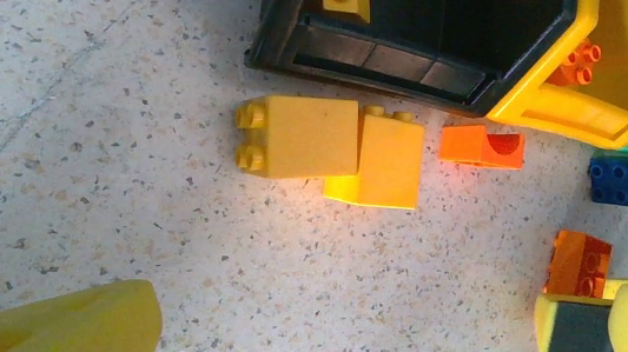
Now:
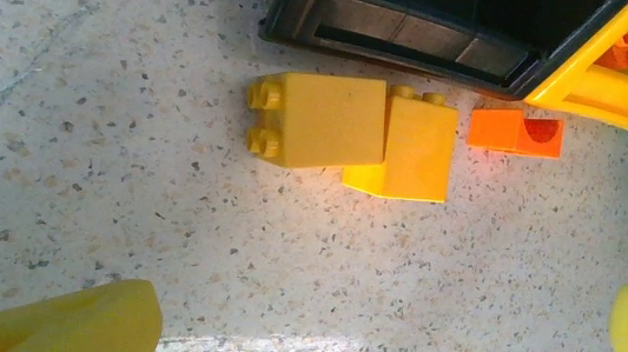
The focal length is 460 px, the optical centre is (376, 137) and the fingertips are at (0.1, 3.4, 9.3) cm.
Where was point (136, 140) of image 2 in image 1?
[137, 158]
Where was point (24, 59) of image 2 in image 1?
[40, 89]
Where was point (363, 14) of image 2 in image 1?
[335, 44]
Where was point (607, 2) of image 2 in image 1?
[549, 29]
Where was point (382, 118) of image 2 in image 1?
[355, 134]
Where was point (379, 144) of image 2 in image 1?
[354, 157]
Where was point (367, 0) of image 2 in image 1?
[337, 31]
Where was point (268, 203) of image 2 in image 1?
[255, 213]
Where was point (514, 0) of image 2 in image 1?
[473, 28]
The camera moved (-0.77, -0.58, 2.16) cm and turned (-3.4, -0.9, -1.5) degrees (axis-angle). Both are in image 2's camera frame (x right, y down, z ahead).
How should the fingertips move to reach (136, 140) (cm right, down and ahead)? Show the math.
Same point in image 1: (137, 158)
Lens distortion: small
Corrected for the turn = (137, 158) rotated by (3.4, 0.9, 1.5) degrees = (146, 125)
Disparity in y = 125 - 140 = -15 px
Pixels from centre = 125 - 137 = -12 px
Depth = (focal length · move down - pixels from centre · move ahead) / disparity = (460 · (-0.58) - (-12) · 2.16) / (-15) = (-266.8 - (-25.92)) / (-15) = -240.88 / (-15) = 16.1 cm
Right of the camera = (x - centre x) · depth / focal length = (136 - 376) · 16.1 / 460 = -8.4 cm
Down from the camera = (y - centre y) · depth / focal length = (140 - 137) · 16.1 / 460 = 0.1 cm
Offset = (right, down, depth) - fingertips = (-8.4, 0.1, 16.1) - (0.1, 3.4, 9.3) = (-8.5, -3.3, 6.8) cm
Is that point where the fingertips would close? no
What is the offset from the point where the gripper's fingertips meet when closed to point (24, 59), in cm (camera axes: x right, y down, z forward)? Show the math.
Same point in image 1: (40, 89)
Lens distortion: small
Corrected for the turn = (40, 89) rotated by (3.4, 0.9, 1.5) degrees = (50, 53)
Disparity in x = 50 - 24 = 26 px
Pixels from centre = 50 - 376 = -326 px
Depth = (focal length · move right - pixels from centre · move ahead) / disparity = (460 · (-0.77) - (-326) · 2.16) / 26 = (-354.2 - (-704.16)) / 26 = 349.96 / 26 = 13.5 cm
Right of the camera ≈ -10.5 cm
Down from the camera ≈ -2.3 cm
Offset = (right, down, depth) - fingertips = (-10.5, -2.3, 13.5) - (0.1, 3.4, 9.3) = (-10.6, -5.7, 4.2) cm
Is that point where the fingertips would close? no
